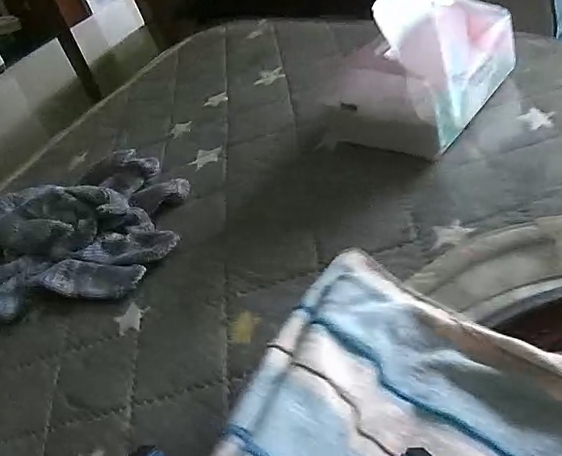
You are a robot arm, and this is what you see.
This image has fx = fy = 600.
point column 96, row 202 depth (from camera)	40.7 centimetres.
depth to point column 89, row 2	388.1 centimetres.
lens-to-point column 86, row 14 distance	385.8 centimetres.
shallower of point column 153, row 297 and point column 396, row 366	Point column 396, row 366.
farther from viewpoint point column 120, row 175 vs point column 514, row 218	Point column 120, row 175.
